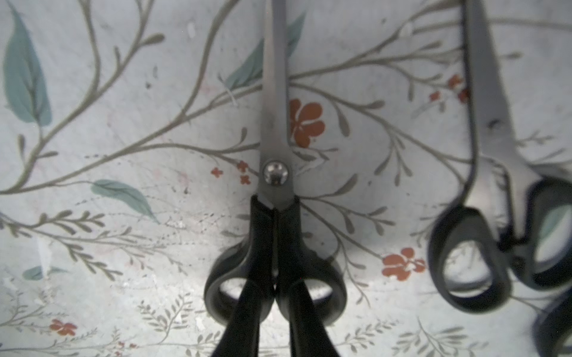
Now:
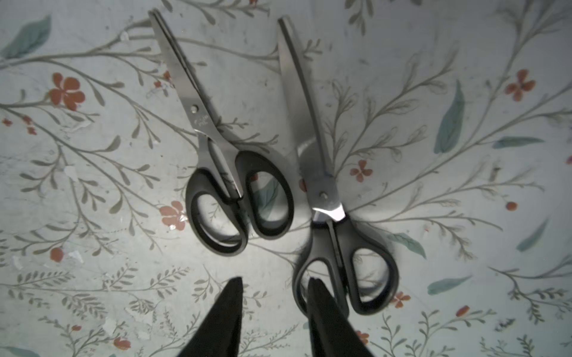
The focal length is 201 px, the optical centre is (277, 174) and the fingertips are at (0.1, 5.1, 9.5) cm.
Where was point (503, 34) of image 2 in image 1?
out of view
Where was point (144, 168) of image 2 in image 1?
[378, 212]
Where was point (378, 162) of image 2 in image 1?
out of view
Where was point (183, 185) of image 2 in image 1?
[425, 228]
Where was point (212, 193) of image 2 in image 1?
[481, 239]
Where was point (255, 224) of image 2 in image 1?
[529, 273]
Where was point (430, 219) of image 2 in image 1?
out of view
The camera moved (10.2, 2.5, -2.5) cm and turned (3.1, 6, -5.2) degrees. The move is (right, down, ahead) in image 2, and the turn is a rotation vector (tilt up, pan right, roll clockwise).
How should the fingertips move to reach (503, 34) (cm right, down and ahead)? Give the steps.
Same point in image 1: out of view, so can't triangulate
Estimated depth ≈ 9.5 cm
Right of the camera ≈ 10.7 cm
Down from the camera ≈ -6.2 cm
From the fingertips = (right, down, depth) - fingertips = (10.7, -6.2, 9.5) - (0.1, 5.1, 9.5) = (10.6, -11.3, 0.0) cm
Between the fingers? no
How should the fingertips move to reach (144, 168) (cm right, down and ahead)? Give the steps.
Same point in image 1: (378, 212)
Lens distortion: small
With the camera's turn undone = (378, 212) rotated by (-3.1, -6, 5.2) degrees = (350, 229)
Parallax in x = 350 - 144 = 206 px
Pixels from centre = 350 - 277 = 73 px
Depth = (focal length · move right - pixels from centre · move ahead) / parallax = (201 · 10.2 - 73 · (-2.5)) / 206 = (2050.2 - (-182.5)) / 206 = 2232.7 / 206 = 10.8 cm
Right of the camera = (x - centre x) · depth / focal length = (144 - 277) · 10.8 / 201 = -7.1 cm
Down from the camera = (y - centre y) · depth / focal length = (168 - 174) · 10.8 / 201 = -0.3 cm
From the fingertips = (right, down, depth) - fingertips = (-7.1, -0.3, 10.8) - (0.1, 5.1, 9.5) = (-7.2, -5.4, 1.3) cm
Between the fingers? no
